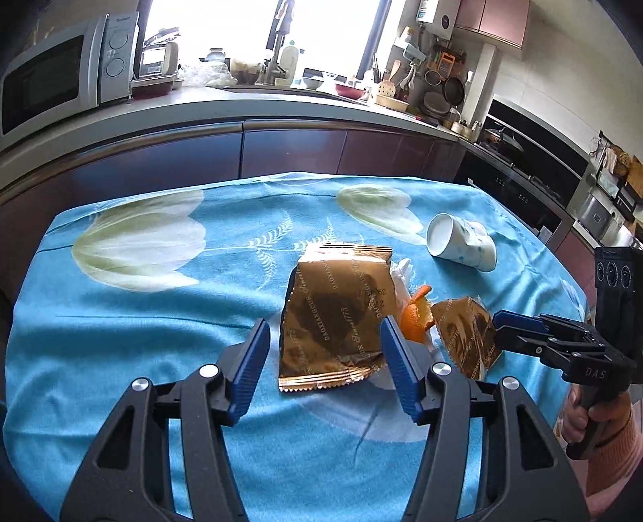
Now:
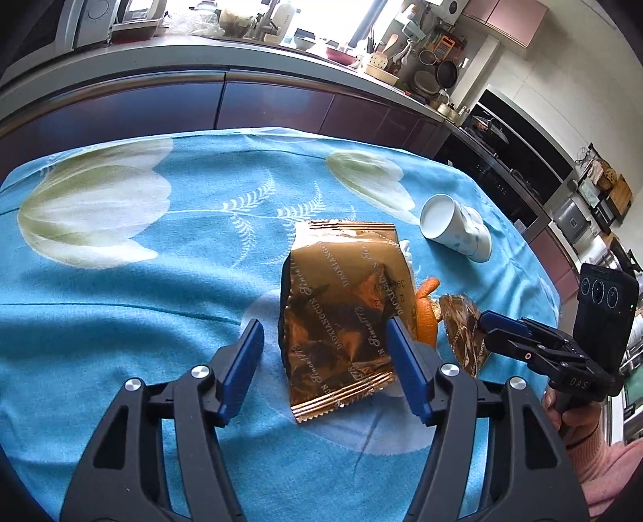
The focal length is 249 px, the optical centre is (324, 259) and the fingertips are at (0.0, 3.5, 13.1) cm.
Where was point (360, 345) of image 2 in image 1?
[346, 340]
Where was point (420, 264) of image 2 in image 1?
[424, 278]
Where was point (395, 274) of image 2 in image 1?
[378, 284]
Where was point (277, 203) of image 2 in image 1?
[294, 238]
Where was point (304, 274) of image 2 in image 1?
[305, 278]
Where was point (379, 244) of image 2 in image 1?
[370, 260]
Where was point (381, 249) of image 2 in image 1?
[371, 264]
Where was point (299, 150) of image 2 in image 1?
[312, 191]
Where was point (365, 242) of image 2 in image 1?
[358, 259]
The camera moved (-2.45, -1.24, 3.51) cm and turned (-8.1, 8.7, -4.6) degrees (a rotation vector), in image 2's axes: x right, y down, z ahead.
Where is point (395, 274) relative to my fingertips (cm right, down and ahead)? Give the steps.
In image 1: (378, 284)
Lens distortion: small
With the camera's turn undone = (378, 284) rotated by (8.1, -8.7, 4.6) degrees = (338, 251)
Parallax in x = 338 − 395 = -57 px
Pixels from centre = 338 − 324 = 14 px
Depth = (focal length × move right − pixels from centre × move ahead) ÷ parallax = (249 × (-2.45) − 14 × 3.51) ÷ (-57) = (-610.05 − 49.14) ÷ (-57) = -659.19 ÷ (-57) = 11.6 cm
Right of the camera = (x − centre x) × depth ÷ focal length = (395 − 324) × 11.6 ÷ 249 = 3.3 cm
Down from the camera = (y − centre y) × depth ÷ focal length = (274 − 259) × 11.6 ÷ 249 = 0.7 cm
Offset = (right, down, depth) − fingertips = (3.3, 0.7, 11.6) − (0.0, 3.5, 13.1) = (3.3, -2.8, -1.5) cm
Would closing now pinch that exact spot? no
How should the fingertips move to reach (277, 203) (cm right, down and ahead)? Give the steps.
In image 1: (294, 238)
Lens distortion: small
With the camera's turn undone = (294, 238) rotated by (8.1, -8.7, 4.6) degrees = (257, 197)
Parallax in x = 257 − 277 = -20 px
Pixels from centre = 257 − 324 = -67 px
Depth = (focal length × move right − pixels from centre × move ahead) ÷ parallax = (249 × (-2.45) − (-67) × 3.51) ÷ (-20) = (-610.05 − (-235.17)) ÷ (-20) = -374.88 ÷ (-20) = 18.7 cm
Right of the camera ≈ -3.6 cm
Down from the camera ≈ -4.4 cm
Offset = (right, down, depth) − fingertips = (-3.6, -4.4, 18.7) − (0.0, 3.5, 13.1) = (-3.6, -7.9, 5.6) cm
Would closing now pinch that exact spot? no
